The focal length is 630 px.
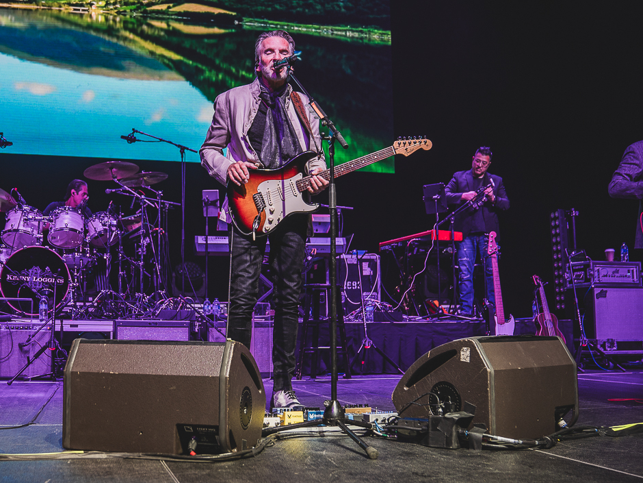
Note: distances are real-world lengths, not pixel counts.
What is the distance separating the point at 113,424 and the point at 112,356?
9.8 inches

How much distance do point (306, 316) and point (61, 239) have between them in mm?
3306

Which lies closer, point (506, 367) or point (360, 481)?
point (360, 481)

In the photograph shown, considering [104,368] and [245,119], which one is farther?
[245,119]

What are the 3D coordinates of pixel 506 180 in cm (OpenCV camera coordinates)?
(270, -91, 982)

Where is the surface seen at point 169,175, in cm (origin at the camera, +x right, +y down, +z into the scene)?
(-219, -96, 889)

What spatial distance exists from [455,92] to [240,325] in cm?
761

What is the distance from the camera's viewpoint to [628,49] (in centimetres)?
815

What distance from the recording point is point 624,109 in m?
8.31

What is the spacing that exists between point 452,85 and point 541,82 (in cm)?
135

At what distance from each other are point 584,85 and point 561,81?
321 mm

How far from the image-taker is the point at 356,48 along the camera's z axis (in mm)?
9288

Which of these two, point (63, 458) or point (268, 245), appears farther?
point (268, 245)

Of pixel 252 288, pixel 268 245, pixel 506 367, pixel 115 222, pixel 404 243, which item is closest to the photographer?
pixel 506 367

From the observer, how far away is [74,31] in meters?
8.17

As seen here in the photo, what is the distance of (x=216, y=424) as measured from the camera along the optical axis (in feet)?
7.19

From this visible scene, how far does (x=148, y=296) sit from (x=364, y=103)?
13.7 feet

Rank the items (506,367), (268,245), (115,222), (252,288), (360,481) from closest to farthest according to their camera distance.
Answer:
(360,481) → (506,367) → (252,288) → (268,245) → (115,222)

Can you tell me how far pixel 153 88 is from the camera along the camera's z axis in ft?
27.4

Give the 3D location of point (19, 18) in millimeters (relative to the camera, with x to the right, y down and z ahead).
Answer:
(-4020, -2969, 7939)

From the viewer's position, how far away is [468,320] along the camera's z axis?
23.6 ft

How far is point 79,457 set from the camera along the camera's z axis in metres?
2.18

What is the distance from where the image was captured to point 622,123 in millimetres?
8362
